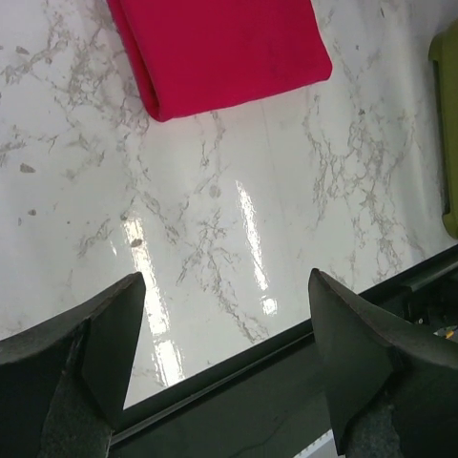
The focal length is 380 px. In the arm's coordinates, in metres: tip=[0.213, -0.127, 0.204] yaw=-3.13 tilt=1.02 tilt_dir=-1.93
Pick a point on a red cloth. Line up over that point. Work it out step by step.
Red cloth: pixel (202, 54)
Going straight down, the gripper lands at: (109, 260)
Offset right in the image ≈ 0.071 m
Offset up in the image ≈ 0.182 m
Image right, in the arm's axes = (cos(yaw), sin(yaw)) = (cos(-3.13), sin(-3.13)) = (-1.000, -0.012)
Image up, in the arm's axes = (-sin(yaw), cos(yaw)) = (0.012, -1.000)
Move = offset right * image right + offset up * image up = 0.071 * (-1.000, -0.012) + 0.182 * (0.012, -1.000) = (-0.069, -0.183) m
Goal = tip + move = (0.213, -0.127) + (-0.069, -0.183) = (0.144, -0.310) m
Distance to move = sqrt((-0.069)^2 + (-0.183)^2) = 0.196 m
Lined up already (within 0.02 m)? 0.196 >= 0.02, so no
